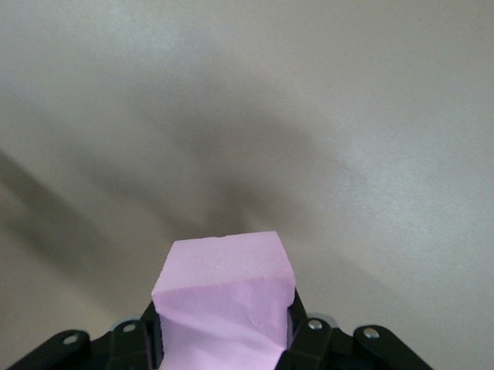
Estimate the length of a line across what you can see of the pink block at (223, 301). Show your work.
Real size ≈ 6.0 cm
Endpoints: (153, 301), (292, 301)
Size in pixels = 292 - 153 = 139 px
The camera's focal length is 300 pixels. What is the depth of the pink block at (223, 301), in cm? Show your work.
Distance = focal length · real size / size in pixels = 300 · 6.0 / 139 = 12.9 cm
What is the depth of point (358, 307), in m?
0.257
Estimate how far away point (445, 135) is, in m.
0.231
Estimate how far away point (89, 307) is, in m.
0.309
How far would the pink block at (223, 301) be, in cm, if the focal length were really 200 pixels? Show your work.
Distance = focal length · real size / size in pixels = 200 · 6.0 / 139 = 8.6 cm
